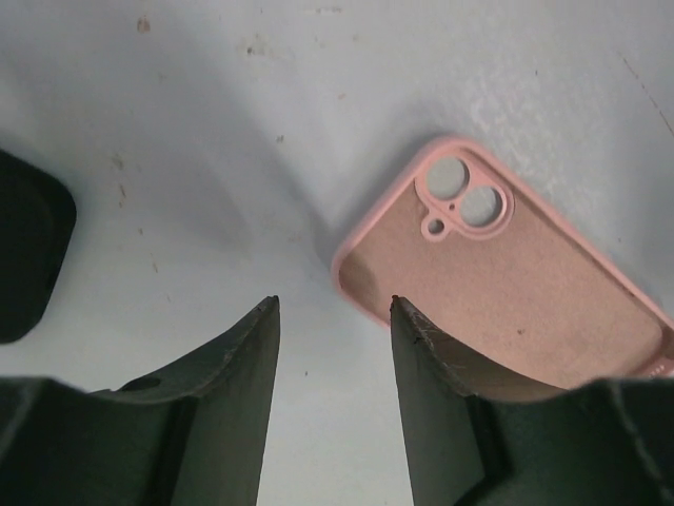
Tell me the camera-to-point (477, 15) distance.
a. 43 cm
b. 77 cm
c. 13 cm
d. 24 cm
c.
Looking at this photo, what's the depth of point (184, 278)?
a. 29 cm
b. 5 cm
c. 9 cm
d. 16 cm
d.
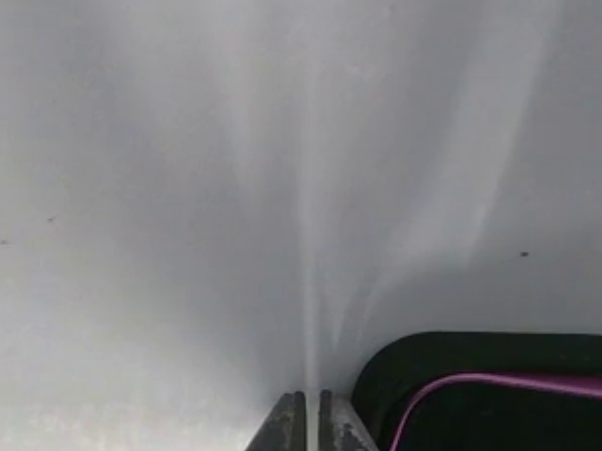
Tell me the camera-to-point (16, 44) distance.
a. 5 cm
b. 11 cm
b.
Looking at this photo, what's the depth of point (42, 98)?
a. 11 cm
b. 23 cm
a.
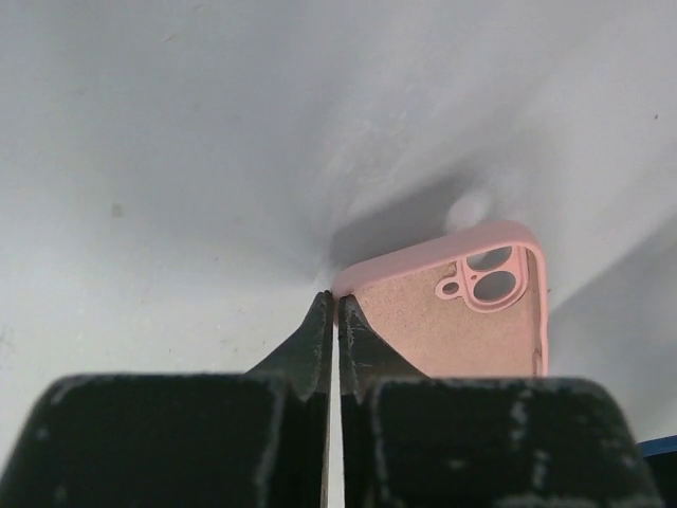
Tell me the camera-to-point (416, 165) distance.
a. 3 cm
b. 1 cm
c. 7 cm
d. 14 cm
d.
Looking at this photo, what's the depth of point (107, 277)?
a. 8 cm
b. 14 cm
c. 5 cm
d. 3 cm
b.
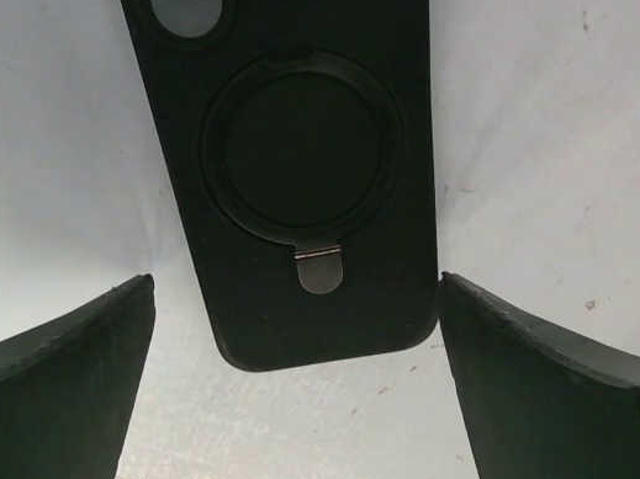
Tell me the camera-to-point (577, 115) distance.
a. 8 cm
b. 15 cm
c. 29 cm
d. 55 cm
b.
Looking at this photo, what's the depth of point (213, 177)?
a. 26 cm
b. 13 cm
b.
